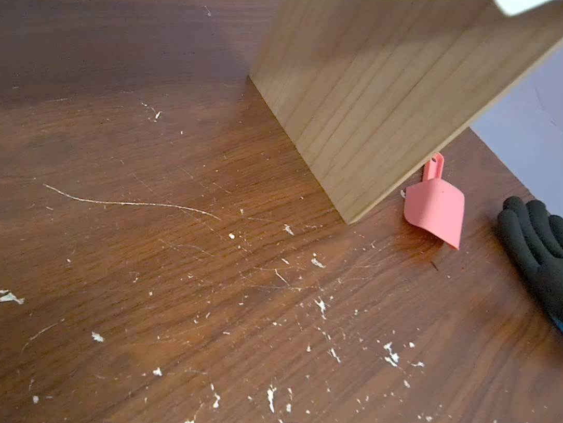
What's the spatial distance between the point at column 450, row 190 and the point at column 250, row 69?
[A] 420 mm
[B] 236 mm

[B] 236 mm

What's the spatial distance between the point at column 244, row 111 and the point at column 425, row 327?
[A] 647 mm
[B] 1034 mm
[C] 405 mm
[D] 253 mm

[D] 253 mm

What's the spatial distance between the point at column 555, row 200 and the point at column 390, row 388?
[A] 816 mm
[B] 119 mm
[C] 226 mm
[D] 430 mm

[D] 430 mm

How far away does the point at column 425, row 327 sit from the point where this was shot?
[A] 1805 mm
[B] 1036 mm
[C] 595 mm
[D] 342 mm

[D] 342 mm

